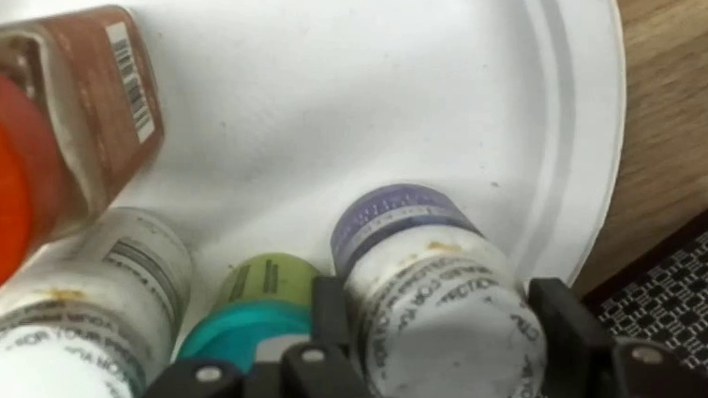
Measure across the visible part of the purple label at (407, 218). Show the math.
Real size ≈ 3.8 cm
Edges: (331, 243), (454, 204)
Size in pixels = √((454 - 331)² + (243 - 204)²) = 129 px
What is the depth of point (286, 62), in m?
0.21
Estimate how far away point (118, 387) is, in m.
0.15
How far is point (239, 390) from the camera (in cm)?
12.0
